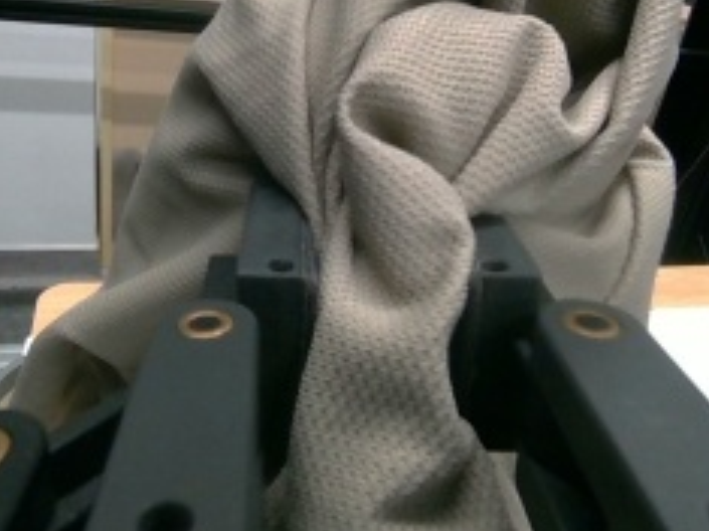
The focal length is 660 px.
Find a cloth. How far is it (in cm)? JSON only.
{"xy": [438, 152], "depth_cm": 8.9}
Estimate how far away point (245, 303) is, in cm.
8.0
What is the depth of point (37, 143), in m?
1.438
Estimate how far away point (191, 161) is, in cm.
11.4
